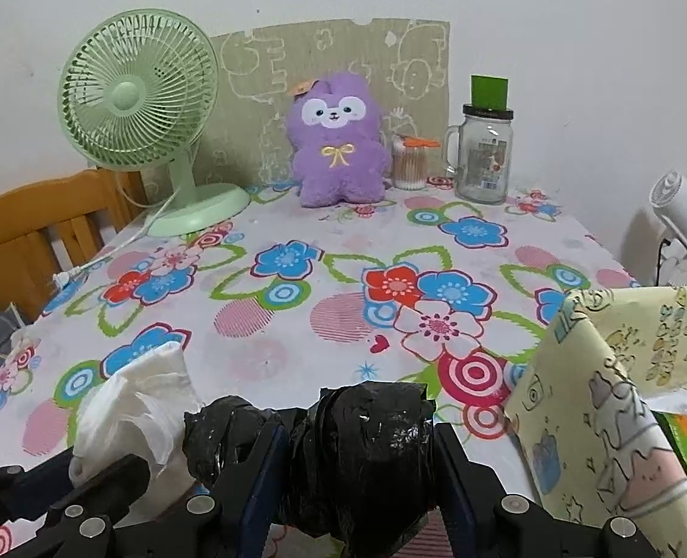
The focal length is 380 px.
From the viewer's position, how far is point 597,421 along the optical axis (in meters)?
0.109

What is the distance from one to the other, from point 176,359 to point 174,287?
0.792 feet

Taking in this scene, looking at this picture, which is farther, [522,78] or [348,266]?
[522,78]

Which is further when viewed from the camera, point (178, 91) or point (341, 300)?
point (178, 91)

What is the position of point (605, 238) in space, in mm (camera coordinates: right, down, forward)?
(568, -112, 674)

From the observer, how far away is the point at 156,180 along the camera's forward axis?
2.090ft

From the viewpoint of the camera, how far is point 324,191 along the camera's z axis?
1.655 ft

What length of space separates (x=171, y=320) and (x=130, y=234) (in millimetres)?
294

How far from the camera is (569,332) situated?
0.449 ft

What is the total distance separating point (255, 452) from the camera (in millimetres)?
92

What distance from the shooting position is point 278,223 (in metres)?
0.483

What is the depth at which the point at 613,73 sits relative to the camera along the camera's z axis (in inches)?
19.34

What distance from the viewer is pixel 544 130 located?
57.5 centimetres

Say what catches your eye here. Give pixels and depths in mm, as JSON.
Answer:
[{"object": "yellow fabric bin", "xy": [603, 408], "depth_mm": 106}, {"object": "white cloth", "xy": [141, 414], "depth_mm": 127}]

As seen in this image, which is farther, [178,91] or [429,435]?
[178,91]

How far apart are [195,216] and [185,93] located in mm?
180

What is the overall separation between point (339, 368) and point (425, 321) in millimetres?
80

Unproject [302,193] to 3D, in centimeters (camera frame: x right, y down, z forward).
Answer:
(-5.7, -12.1, 51.7)
